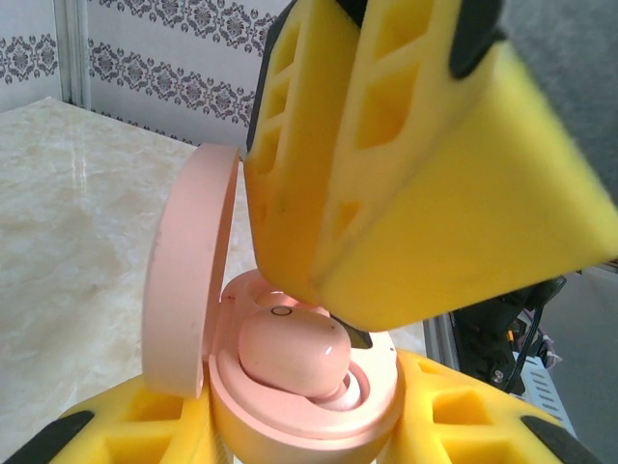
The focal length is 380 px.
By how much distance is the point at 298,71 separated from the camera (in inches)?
2.93

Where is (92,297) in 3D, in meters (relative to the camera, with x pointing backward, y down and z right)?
(-0.372, 0.061, -0.207)

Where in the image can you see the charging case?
[290,425]

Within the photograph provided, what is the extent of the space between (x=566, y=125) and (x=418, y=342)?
1.434 feet

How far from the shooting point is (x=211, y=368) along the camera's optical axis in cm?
7.1

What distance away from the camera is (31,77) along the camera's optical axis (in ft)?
2.162

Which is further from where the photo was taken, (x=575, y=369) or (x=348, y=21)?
(x=575, y=369)

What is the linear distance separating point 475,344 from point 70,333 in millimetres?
432

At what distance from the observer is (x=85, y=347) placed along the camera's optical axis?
0.328 m

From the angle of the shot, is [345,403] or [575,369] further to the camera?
[575,369]

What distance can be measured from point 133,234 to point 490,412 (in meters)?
0.464

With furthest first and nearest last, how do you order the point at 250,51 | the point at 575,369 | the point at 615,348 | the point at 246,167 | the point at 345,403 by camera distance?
the point at 250,51 → the point at 615,348 → the point at 575,369 → the point at 246,167 → the point at 345,403

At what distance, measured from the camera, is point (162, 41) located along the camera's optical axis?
0.687m

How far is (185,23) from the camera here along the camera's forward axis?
0.664 metres

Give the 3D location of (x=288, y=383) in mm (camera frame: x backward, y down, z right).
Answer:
(-68, 27, -3)

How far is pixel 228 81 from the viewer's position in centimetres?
70.3

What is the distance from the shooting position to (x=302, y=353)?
69 mm

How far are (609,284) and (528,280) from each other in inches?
33.24
